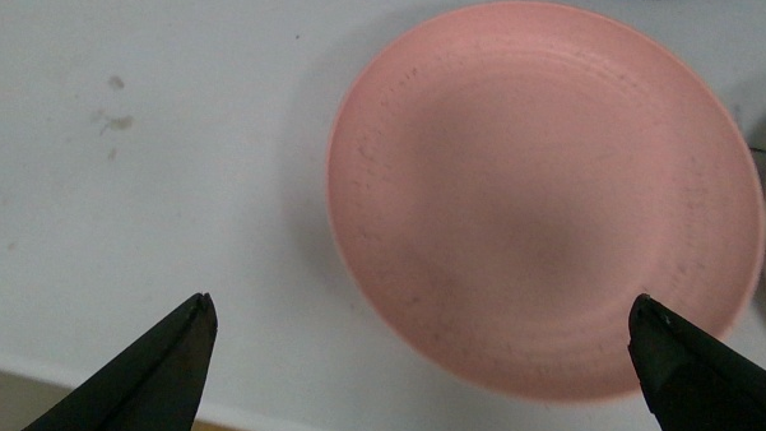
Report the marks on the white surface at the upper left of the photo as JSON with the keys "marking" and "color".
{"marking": "small smudges", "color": "brownish grey"}
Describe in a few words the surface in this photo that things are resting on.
A white tabletop with some stains
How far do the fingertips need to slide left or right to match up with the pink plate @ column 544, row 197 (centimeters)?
Roughly 9.3 cm right.
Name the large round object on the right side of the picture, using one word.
Plate
